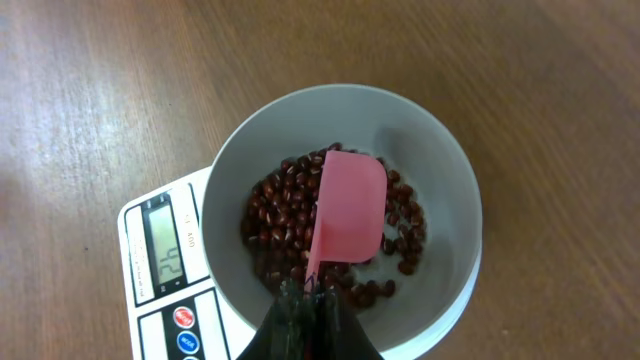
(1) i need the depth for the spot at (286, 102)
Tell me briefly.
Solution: Somewhere near 16.1 cm.
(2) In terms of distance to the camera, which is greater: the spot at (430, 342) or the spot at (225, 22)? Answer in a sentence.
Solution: The spot at (225, 22) is further away.
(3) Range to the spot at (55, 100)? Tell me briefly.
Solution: 29.2 cm, roughly.
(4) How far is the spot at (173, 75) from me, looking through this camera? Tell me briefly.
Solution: 28.6 cm from the camera.
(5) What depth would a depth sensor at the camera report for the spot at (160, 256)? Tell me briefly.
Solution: About 21.0 cm from the camera.
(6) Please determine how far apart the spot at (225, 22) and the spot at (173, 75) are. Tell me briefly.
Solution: Straight line: 7.0 cm.
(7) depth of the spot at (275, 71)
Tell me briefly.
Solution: 27.5 cm, roughly.
